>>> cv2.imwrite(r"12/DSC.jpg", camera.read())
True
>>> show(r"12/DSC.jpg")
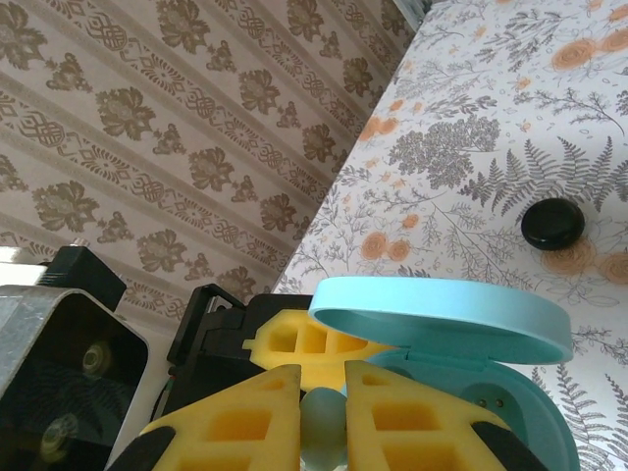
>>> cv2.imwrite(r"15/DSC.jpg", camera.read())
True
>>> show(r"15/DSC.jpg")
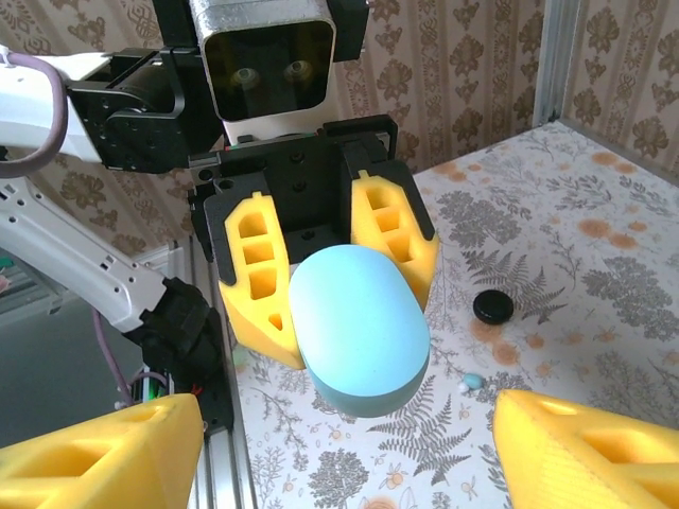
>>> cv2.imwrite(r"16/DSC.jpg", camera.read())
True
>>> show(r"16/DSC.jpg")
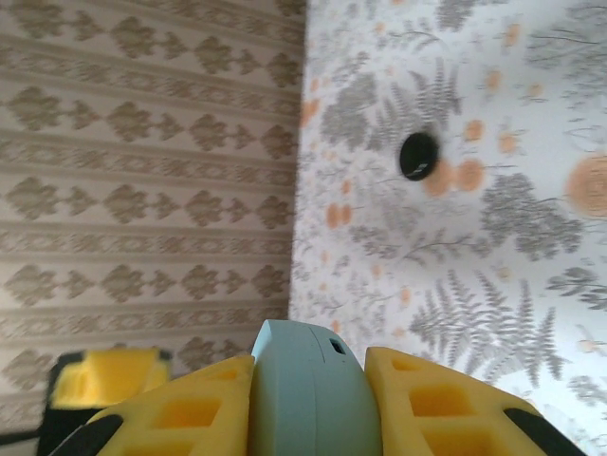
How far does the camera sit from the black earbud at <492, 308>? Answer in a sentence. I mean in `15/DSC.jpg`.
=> That's 51.7 cm.
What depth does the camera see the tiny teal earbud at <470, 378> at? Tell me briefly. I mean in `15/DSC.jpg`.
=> 46.5 cm from the camera.
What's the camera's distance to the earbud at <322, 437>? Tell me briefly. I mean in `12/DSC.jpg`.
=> About 8.0 cm.
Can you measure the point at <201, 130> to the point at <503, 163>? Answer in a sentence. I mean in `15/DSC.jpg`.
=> It's about 63.6 cm.
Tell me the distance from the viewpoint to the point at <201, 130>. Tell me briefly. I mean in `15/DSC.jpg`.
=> About 24.7 cm from the camera.
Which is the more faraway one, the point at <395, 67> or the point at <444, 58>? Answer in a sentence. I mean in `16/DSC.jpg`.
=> That's the point at <395, 67>.
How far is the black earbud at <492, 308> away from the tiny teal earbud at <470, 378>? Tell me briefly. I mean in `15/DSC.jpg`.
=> approx 10.0 cm
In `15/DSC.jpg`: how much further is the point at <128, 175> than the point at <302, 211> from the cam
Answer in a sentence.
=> My estimate is 49.5 cm.
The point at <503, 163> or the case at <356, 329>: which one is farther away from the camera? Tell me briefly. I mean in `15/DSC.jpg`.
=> the point at <503, 163>
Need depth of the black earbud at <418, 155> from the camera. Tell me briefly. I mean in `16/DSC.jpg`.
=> Depth: 36.6 cm.
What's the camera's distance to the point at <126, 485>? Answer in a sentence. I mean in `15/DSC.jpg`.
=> The camera is 6.4 cm from the point at <126, 485>.
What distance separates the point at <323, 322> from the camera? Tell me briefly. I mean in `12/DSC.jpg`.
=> Roughly 10.3 cm from the viewpoint.
